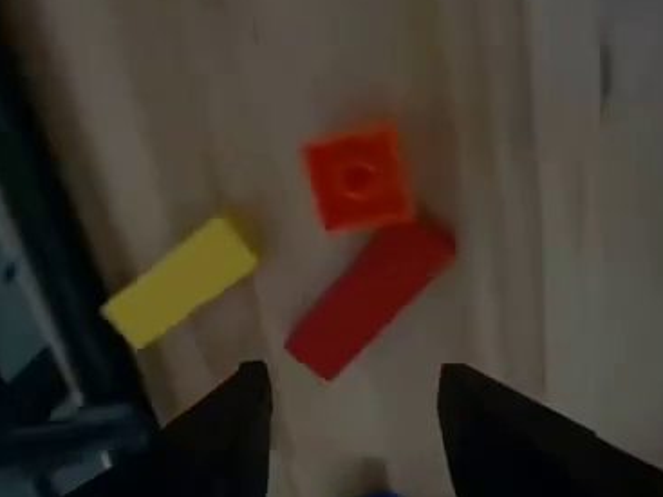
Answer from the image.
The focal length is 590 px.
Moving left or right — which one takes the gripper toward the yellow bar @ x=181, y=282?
Left

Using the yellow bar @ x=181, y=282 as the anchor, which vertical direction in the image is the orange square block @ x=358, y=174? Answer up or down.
Up

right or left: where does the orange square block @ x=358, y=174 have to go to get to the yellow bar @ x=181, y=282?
Left

